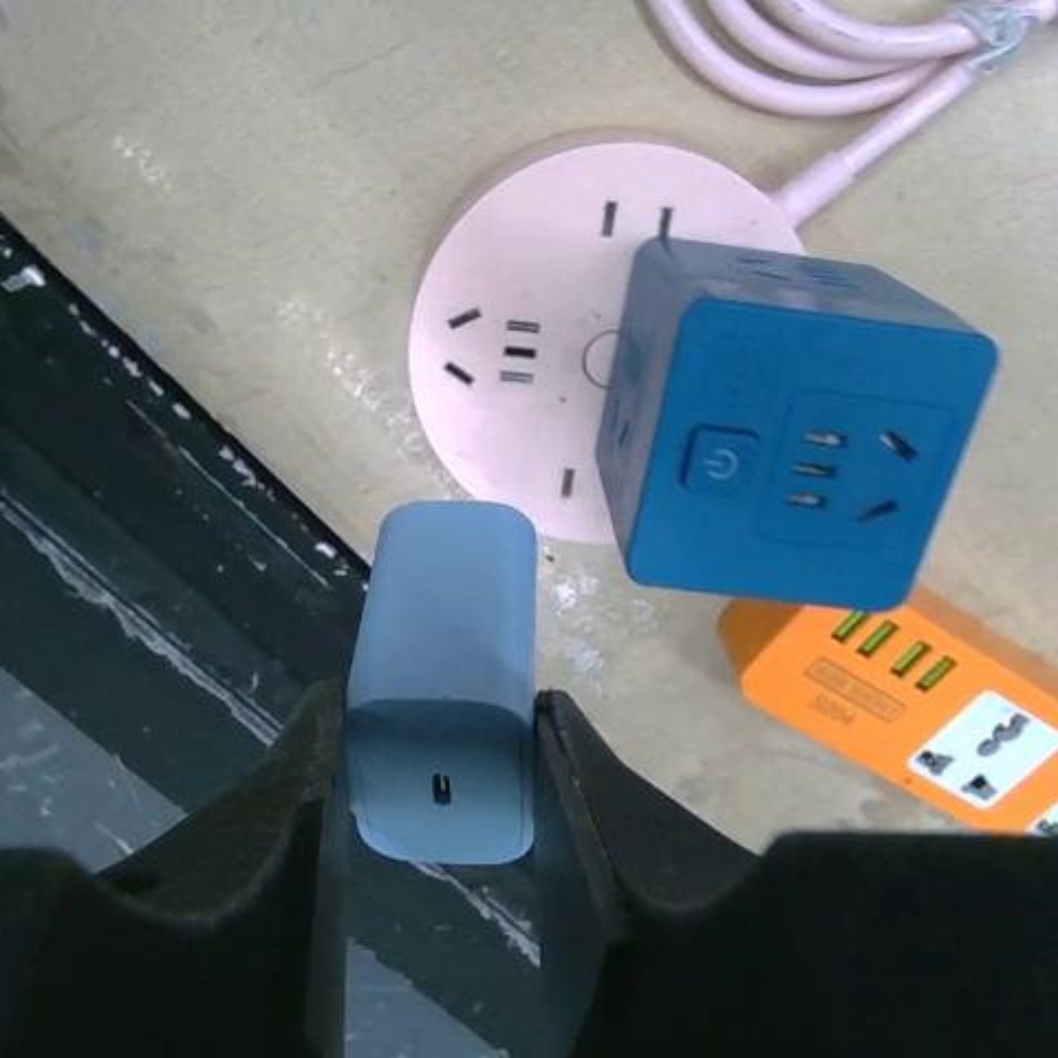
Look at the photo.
the small pale blue charger plug at (444, 662) maximum length = 5.8 cm
the small pale blue charger plug at (444, 662)/the blue cube adapter at (787, 452) farther from lens = the blue cube adapter
the small pale blue charger plug at (444, 662) breadth = 2.6 cm
the orange power strip at (986, 737) depth value = 28.0 cm
the small pale blue charger plug at (444, 662) to the worktop at (234, 199) straight line = 16.4 cm
